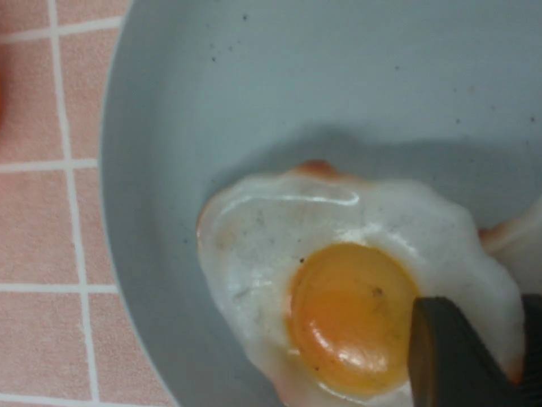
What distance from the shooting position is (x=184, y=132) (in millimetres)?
148

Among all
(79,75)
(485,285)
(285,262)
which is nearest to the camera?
(485,285)

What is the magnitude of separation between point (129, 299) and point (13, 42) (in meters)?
0.094

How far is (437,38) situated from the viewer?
0.425 feet

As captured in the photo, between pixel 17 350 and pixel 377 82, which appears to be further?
pixel 17 350

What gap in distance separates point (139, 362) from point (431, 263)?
0.100m

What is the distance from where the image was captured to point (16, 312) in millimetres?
179

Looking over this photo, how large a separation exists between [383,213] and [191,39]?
2.76 inches

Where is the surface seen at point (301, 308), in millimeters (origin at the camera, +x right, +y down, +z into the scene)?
(8, 28, 134)

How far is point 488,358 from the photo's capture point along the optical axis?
9.0 centimetres

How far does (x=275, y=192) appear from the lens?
13.6 cm

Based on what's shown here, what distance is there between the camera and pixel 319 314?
13.1 cm

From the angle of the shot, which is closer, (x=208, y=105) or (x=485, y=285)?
(x=485, y=285)

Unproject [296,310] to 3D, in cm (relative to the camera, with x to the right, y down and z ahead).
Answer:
(0.7, 2.8, 13.6)

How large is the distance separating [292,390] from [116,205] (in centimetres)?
7.0

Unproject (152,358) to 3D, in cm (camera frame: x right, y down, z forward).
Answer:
(-3.2, 4.2, 13.8)

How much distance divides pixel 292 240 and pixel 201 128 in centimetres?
4.2

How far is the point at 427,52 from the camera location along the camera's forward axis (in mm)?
131

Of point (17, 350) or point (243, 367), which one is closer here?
point (243, 367)

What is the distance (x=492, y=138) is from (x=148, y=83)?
91 millimetres

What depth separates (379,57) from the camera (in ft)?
0.440

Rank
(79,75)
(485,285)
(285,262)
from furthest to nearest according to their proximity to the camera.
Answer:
(79,75) → (285,262) → (485,285)

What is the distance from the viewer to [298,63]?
0.460 feet
